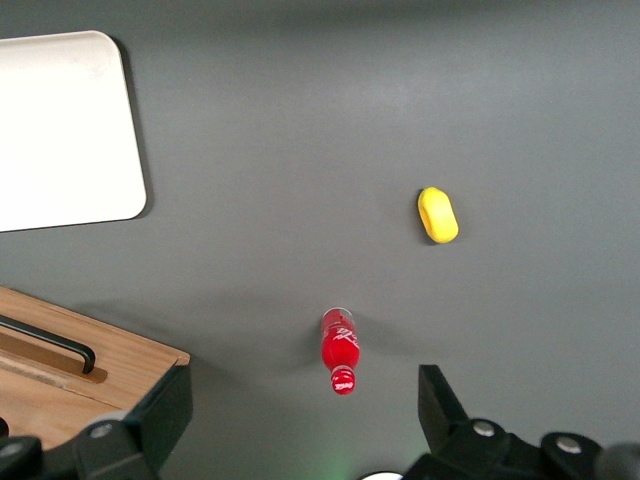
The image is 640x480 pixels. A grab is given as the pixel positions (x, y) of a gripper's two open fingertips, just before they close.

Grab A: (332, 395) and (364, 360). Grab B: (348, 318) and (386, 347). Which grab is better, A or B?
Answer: A

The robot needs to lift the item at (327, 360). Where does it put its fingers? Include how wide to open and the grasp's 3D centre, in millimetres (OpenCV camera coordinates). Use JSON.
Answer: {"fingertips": [[323, 371], [359, 365]], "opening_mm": 48, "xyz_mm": [22, 165, 496]}

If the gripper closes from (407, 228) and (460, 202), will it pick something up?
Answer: Yes

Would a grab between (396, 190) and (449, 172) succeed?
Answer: No

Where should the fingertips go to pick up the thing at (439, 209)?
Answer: [[413, 221], [453, 207]]

